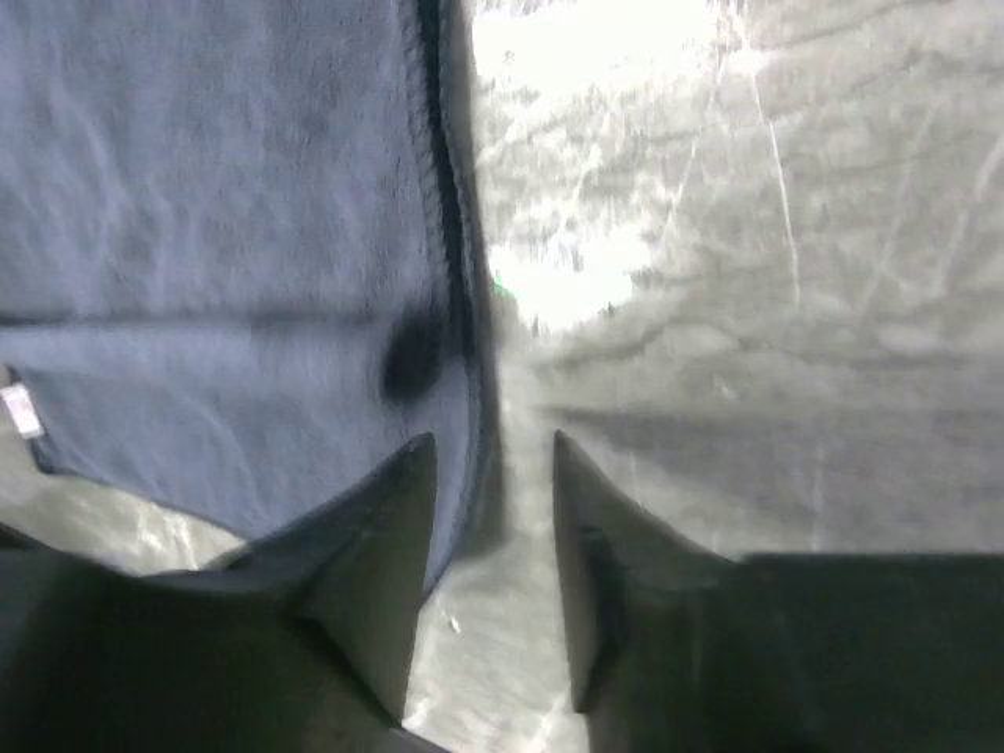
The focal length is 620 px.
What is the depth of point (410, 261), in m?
0.16
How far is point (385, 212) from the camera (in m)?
0.16
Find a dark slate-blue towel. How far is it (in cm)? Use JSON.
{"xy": [239, 243], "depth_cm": 19.2}
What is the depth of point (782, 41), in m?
0.11
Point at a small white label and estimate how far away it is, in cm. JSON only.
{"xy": [16, 396], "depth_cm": 31.1}
